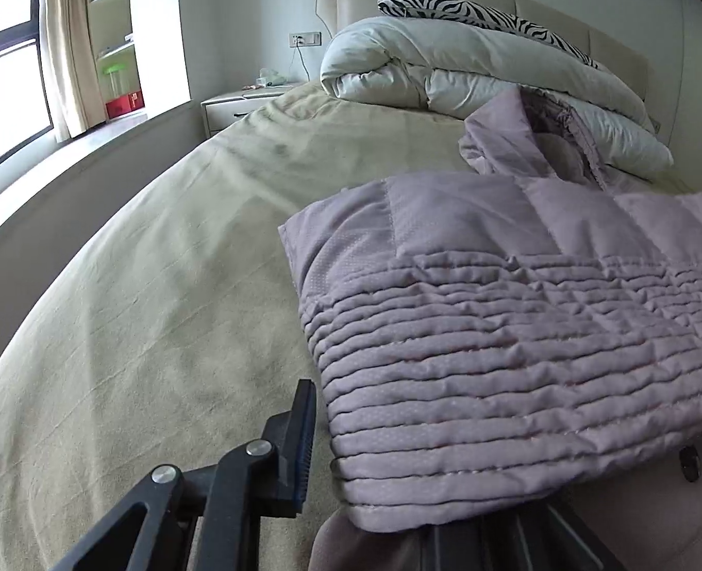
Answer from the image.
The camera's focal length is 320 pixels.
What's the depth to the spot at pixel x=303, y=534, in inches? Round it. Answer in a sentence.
The spot at pixel x=303, y=534 appears at a camera distance of 3 in.

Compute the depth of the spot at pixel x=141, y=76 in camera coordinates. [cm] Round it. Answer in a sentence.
From where the picture was taken, the spot at pixel x=141, y=76 is about 111 cm away.

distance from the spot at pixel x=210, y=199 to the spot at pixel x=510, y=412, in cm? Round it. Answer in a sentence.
The spot at pixel x=510, y=412 lies at a distance from the spot at pixel x=210, y=199 of about 29 cm.

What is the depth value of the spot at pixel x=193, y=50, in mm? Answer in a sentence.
The spot at pixel x=193, y=50 lies at roughly 1105 mm from the camera.

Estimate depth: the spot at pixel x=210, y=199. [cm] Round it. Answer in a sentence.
The camera sees the spot at pixel x=210, y=199 at a depth of 27 cm.

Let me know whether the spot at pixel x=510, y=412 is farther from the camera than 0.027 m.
Yes

